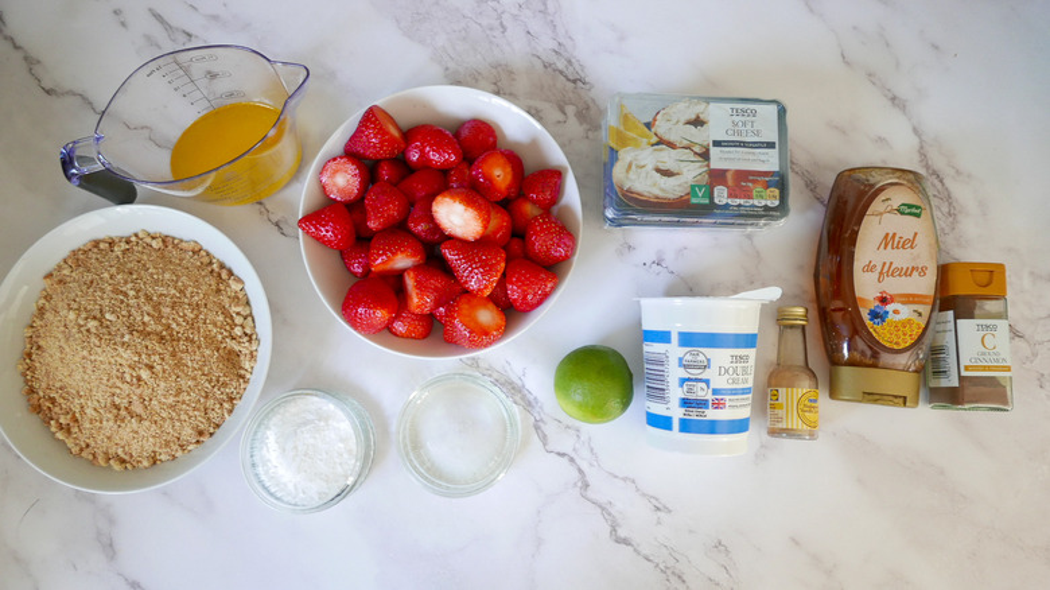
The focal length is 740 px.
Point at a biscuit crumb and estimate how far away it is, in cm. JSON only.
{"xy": [137, 349], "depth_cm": 49.9}
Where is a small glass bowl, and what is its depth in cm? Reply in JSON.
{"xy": [307, 450], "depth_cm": 52.1}
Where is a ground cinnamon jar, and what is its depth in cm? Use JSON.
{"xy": [971, 340], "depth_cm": 51.7}
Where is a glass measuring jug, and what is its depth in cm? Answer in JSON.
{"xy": [194, 128], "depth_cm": 51.9}
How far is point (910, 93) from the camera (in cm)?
57.9
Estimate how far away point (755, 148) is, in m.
0.511
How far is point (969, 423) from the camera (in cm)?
56.3
